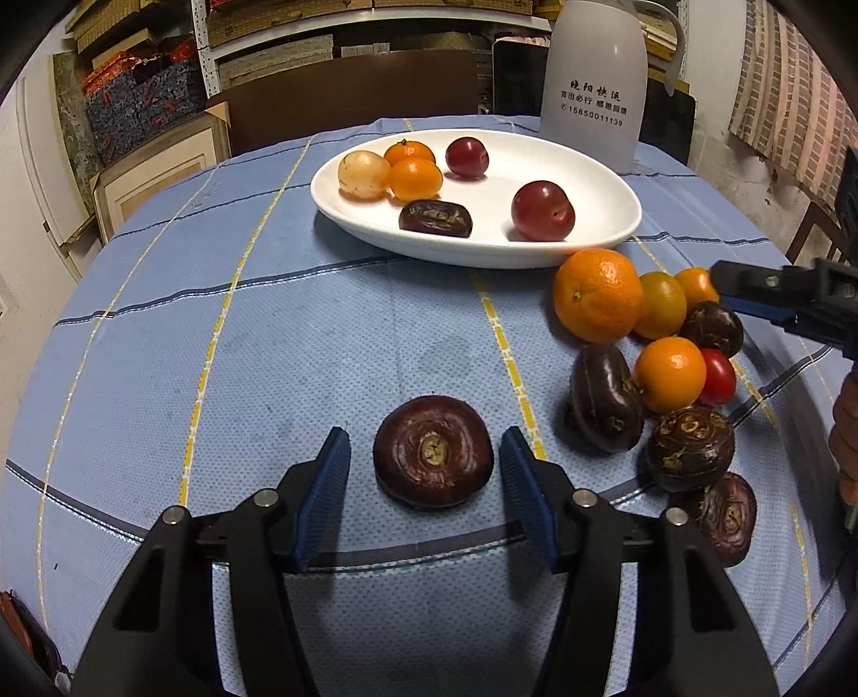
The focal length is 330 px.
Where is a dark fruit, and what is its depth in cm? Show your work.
Pixel: (433, 453)
Opposite edges: (373, 451), (493, 451)
Size in pixels = 493 − 373 = 120 px
Real size ≈ 4.0 cm
Depth = focal length × real size ÷ size in pixels = 330 × 4.0 ÷ 120 = 11.0 cm
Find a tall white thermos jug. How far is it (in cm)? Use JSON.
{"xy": [594, 93], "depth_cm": 25.2}
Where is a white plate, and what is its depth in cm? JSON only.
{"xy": [603, 199], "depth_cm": 23.0}
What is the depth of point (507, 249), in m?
0.145
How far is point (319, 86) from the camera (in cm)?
74.3
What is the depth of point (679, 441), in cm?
9.4
